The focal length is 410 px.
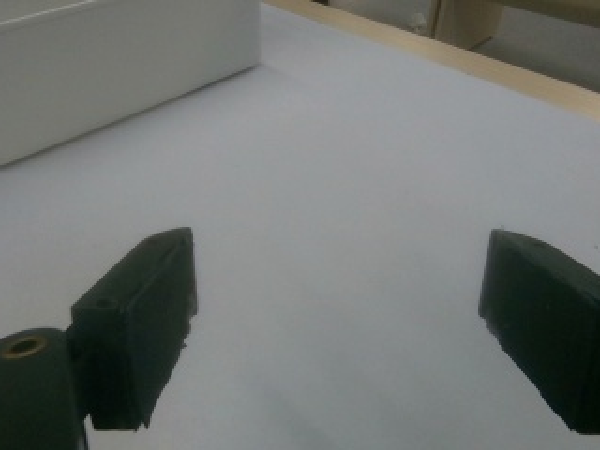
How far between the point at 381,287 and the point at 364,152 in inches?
4.88

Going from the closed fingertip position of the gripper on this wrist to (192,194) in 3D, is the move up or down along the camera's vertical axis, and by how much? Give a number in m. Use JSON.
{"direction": "up", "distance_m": 0.028}

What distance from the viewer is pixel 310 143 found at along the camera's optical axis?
1.051 ft

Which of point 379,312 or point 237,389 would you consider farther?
point 379,312

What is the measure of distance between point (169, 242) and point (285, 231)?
170 millimetres

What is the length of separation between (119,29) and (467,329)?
31.0 cm

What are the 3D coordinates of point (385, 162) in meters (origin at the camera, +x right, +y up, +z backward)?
(0.063, 0.046, -0.301)

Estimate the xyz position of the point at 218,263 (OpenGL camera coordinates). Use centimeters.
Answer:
(-4.8, -2.3, -23.9)

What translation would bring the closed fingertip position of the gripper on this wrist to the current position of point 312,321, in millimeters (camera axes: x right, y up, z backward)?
(-3, -44, -99)

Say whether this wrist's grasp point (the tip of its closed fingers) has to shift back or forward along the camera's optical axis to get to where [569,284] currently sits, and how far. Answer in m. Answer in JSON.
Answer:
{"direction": "back", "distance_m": 0.042}

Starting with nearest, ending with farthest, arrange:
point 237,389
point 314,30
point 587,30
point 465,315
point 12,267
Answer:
point 237,389 < point 465,315 < point 12,267 < point 314,30 < point 587,30

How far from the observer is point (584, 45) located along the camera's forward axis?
199.9 cm

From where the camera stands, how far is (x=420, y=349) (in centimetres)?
19.9

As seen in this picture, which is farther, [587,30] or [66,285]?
[587,30]

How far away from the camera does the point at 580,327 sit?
2.66 inches

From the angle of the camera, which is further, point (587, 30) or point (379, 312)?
point (587, 30)

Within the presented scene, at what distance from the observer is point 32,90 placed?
28.6cm

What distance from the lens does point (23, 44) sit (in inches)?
10.53

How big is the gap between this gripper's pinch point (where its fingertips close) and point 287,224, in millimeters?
149

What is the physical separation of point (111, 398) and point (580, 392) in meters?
0.08

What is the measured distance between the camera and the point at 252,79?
392 millimetres

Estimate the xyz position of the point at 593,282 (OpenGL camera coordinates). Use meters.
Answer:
(0.051, -0.010, -0.071)

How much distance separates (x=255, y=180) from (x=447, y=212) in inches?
5.17

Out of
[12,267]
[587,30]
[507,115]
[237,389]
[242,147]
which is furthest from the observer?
[587,30]

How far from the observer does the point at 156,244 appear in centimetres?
8.7

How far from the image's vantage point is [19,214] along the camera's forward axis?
272 millimetres

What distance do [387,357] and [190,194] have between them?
6.63 inches
